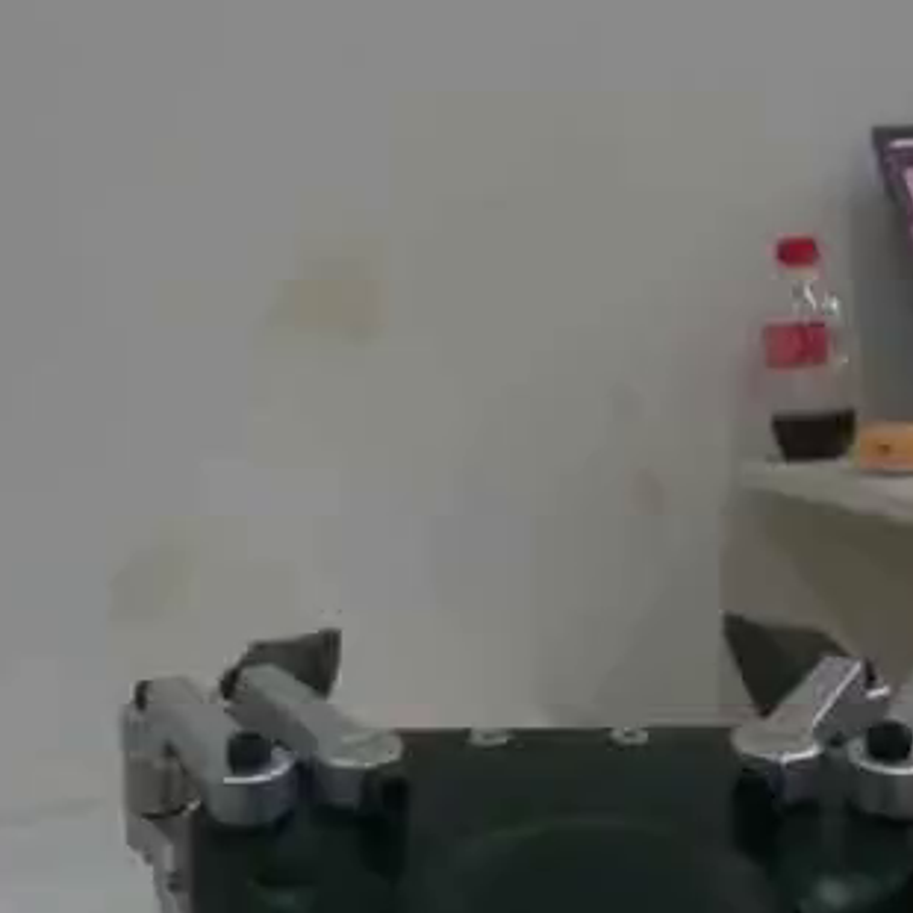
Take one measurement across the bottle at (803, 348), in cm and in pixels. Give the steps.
Real size: about 6.0 cm
Endpoints: (764, 353), (846, 344)
Size in the image = sqrt((846 - 764)^2 + (353 - 344)^2) = 82 px
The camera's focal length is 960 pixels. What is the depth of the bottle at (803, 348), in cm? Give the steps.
Distance from the camera = focal length * real size / size in the image = 960 * 6.0 / 82 = 70.2 cm
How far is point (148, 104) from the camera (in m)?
0.655
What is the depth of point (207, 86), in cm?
66.5
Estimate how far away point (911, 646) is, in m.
0.829
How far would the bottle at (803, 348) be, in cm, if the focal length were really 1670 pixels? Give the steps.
Distance from the camera = focal length * real size / size in the image = 1670 * 6.0 / 82 = 122.2 cm
